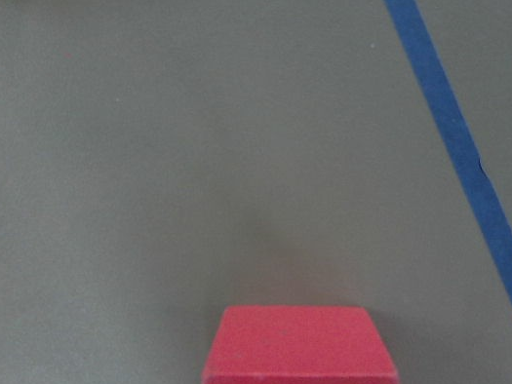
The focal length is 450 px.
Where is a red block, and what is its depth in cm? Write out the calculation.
Location: (277, 355)
Edges: (209, 355), (388, 355)
Size in pixels = 388 - 209 = 179 px
True size ≈ 4.9 cm
Depth = focal length · true size / size in pixels = 450 · 4.9 / 179 = 12.3 cm
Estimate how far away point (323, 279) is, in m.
0.167
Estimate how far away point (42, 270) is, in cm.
16.5
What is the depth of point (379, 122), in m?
0.164
